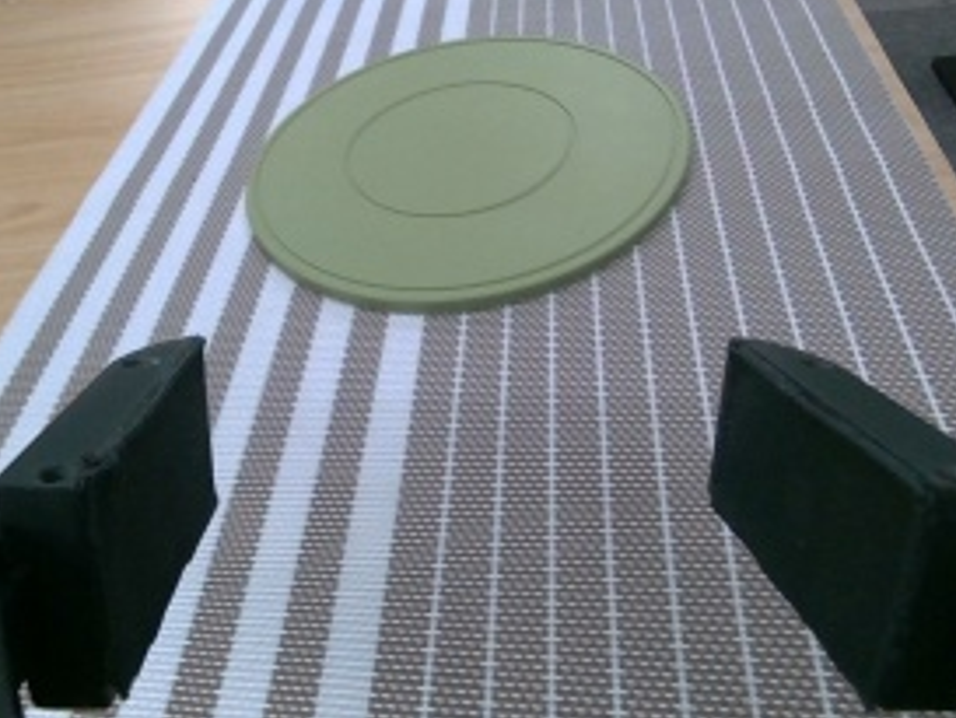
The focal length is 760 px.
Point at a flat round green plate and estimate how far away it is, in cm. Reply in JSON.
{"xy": [467, 190], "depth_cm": 26.2}
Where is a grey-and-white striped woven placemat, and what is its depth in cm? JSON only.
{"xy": [502, 499], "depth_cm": 18.5}
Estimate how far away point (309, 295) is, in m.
0.249
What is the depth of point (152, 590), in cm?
7.9
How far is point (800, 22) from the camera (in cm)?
30.2
